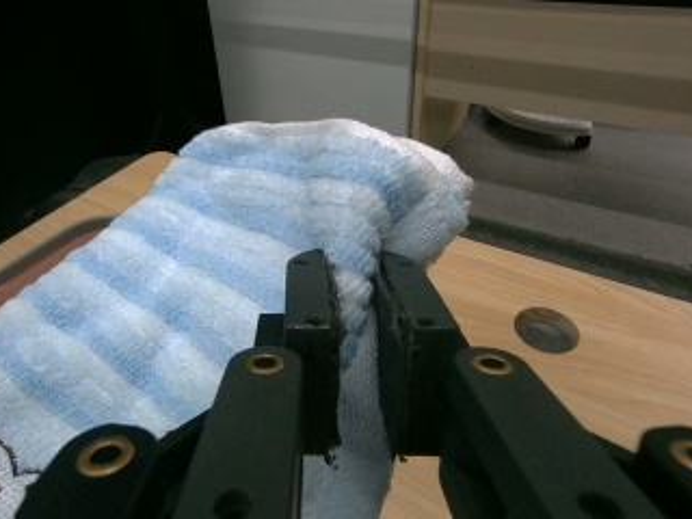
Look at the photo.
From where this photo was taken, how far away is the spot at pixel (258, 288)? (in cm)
12.5 centimetres.
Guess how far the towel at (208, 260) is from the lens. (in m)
0.141 metres.
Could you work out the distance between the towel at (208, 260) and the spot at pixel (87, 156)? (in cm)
163.1 centimetres.
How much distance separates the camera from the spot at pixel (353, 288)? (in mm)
104 millimetres.
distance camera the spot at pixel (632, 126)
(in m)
1.246 metres.
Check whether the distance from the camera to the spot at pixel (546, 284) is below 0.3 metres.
No.
